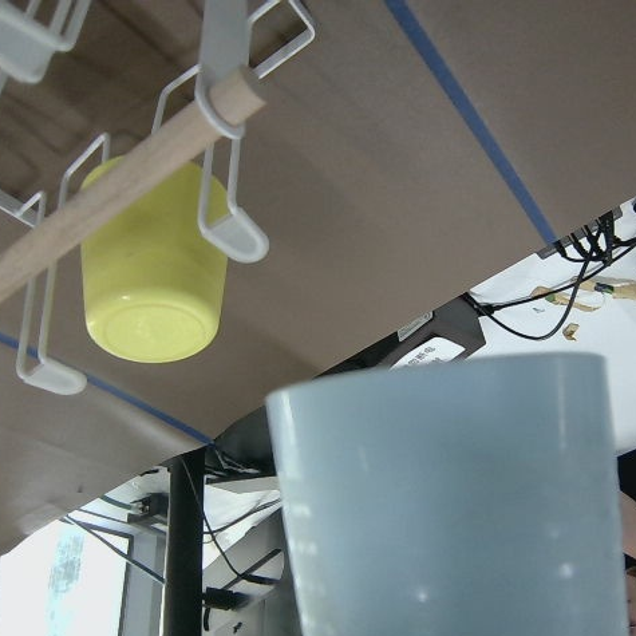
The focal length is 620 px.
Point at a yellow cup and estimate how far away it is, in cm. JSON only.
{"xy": [154, 275], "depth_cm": 26.9}
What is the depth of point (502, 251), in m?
0.51
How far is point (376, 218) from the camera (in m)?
0.46
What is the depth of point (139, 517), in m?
0.90
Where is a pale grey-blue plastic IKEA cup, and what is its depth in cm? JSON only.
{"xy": [451, 501], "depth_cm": 9.4}
